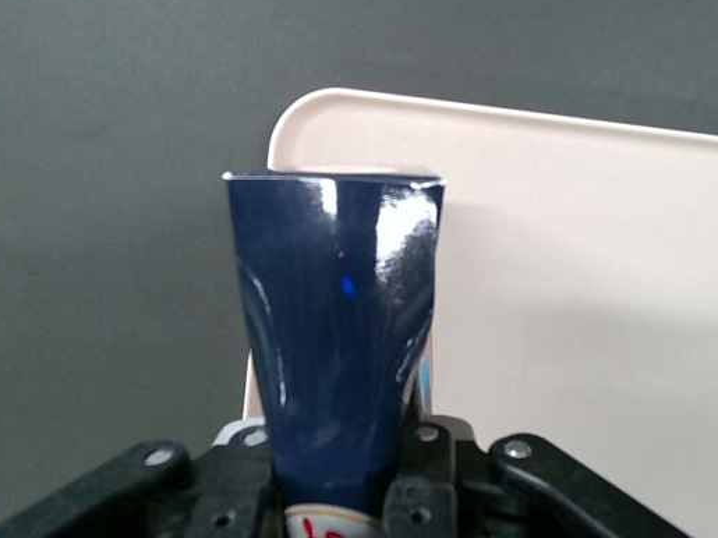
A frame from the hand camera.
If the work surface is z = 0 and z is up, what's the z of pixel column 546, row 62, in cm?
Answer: 0.0 cm
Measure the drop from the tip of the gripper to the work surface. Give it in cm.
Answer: 13.3 cm
